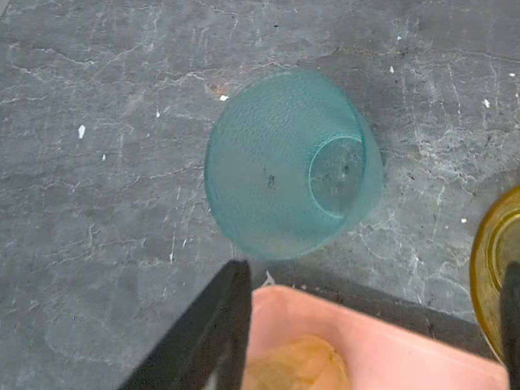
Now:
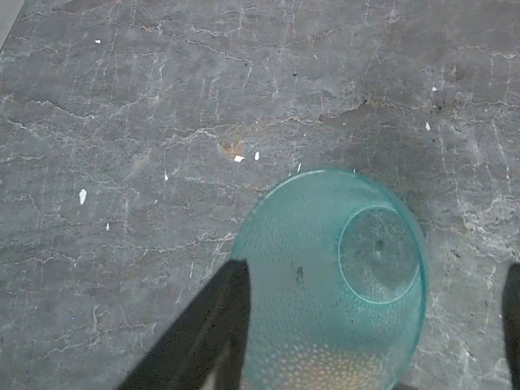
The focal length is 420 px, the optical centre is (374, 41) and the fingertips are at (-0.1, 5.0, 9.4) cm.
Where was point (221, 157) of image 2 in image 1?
[208, 97]
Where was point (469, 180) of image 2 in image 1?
[425, 114]
